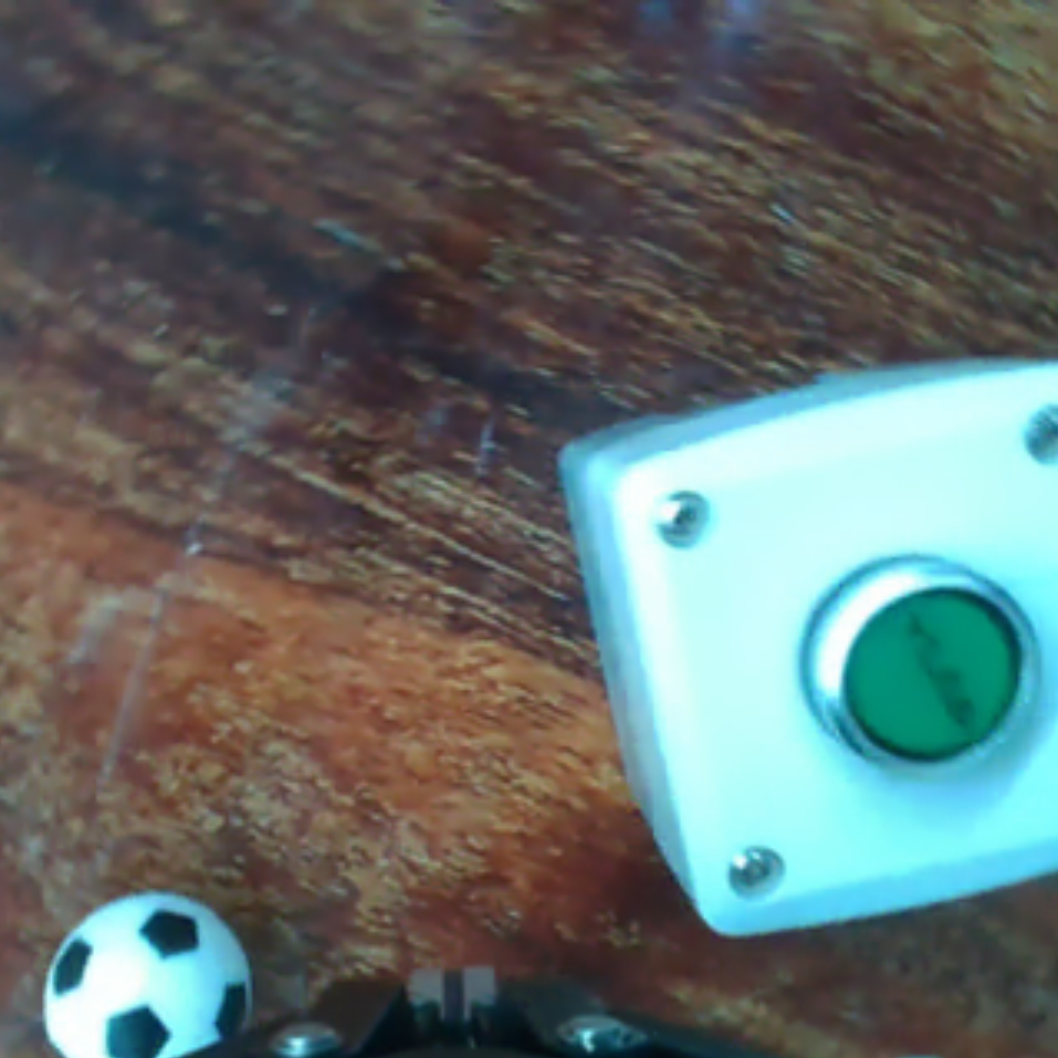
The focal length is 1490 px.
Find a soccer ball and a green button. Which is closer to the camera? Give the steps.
Soccer ball: pixel (147, 976), depth ≈ 25.5 cm
Green button: pixel (936, 651), depth ≈ 19.9 cm
Comparison: 19.9 < 25.5
Closer: green button
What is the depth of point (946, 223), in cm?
27.7
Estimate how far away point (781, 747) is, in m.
0.21
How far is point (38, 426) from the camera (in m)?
0.27
